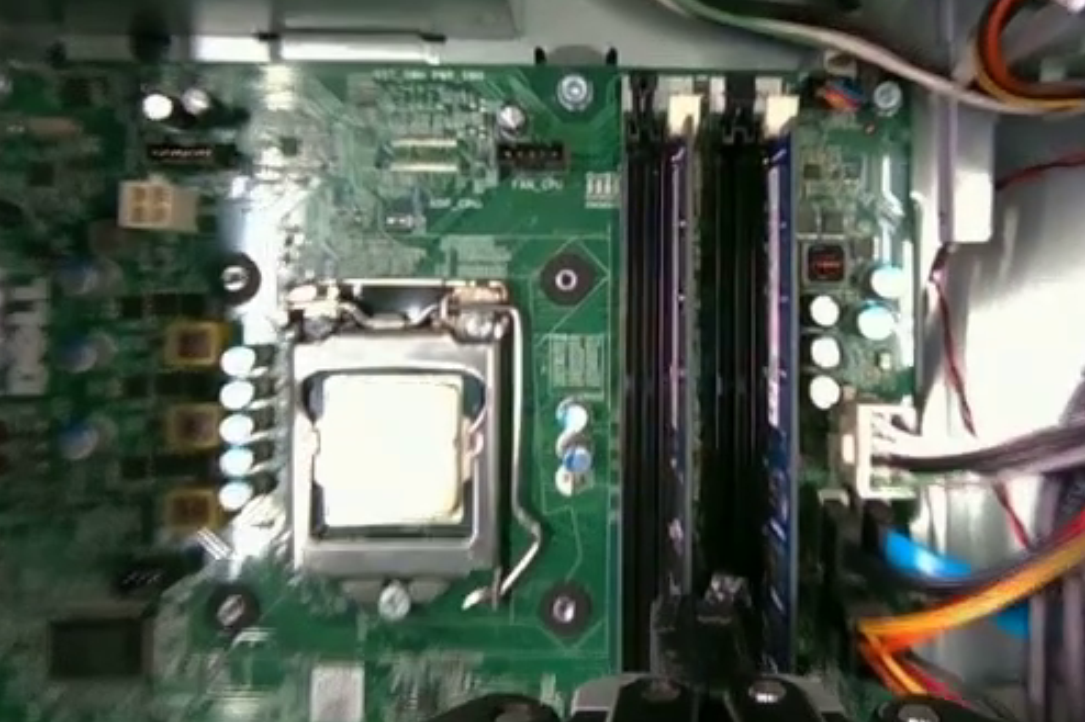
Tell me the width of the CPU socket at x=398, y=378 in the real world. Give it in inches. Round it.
2 inches
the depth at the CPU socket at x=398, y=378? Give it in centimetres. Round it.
19 centimetres
